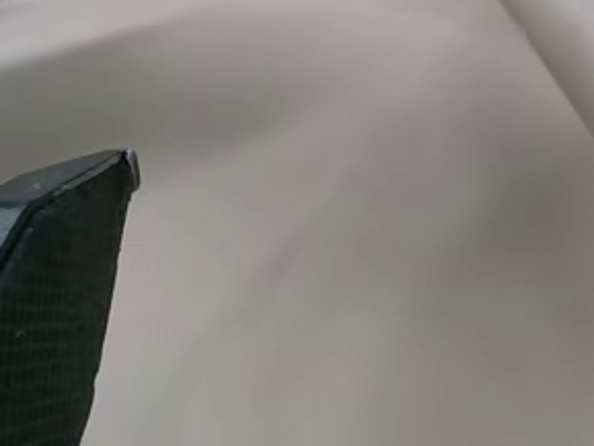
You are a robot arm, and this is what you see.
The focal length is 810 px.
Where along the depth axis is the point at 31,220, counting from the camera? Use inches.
about 3.0 inches
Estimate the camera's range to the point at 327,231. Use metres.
about 0.284 metres
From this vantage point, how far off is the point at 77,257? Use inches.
about 3.3 inches
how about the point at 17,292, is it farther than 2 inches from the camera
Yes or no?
yes
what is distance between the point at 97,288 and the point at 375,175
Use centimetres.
about 22.3 centimetres
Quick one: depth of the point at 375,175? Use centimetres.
about 30.6 centimetres
